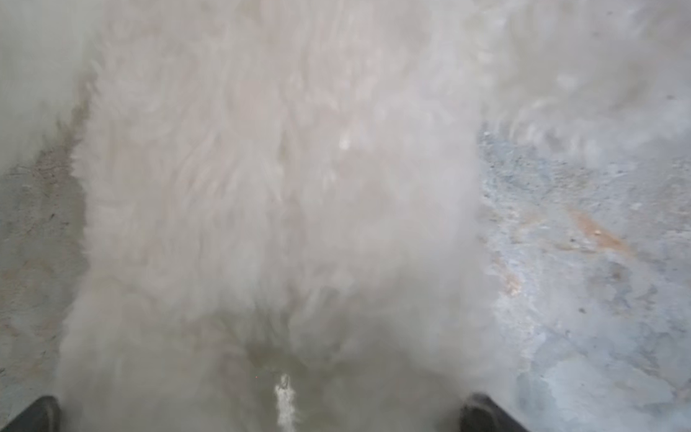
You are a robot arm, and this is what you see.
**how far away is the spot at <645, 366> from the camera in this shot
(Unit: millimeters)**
Roughly 204mm from the viewpoint.

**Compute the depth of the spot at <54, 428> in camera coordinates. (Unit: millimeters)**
Looks like 82mm.

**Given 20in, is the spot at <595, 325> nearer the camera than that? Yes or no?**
yes

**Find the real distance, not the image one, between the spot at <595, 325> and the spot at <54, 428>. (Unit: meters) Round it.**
Roughly 0.20m in a straight line.

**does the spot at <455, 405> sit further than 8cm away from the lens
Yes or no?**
yes

